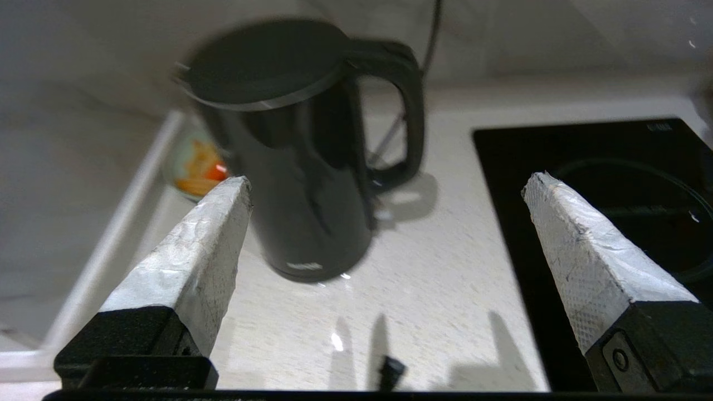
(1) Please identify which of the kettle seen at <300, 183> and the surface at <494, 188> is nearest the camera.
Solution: The kettle seen at <300, 183>
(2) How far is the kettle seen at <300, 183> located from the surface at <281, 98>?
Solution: Roughly 8.2 cm
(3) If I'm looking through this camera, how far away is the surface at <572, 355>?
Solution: Roughly 34.2 cm
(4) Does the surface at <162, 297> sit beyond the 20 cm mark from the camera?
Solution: Nope
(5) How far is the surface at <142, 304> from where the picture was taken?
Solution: Roughly 7.8 cm
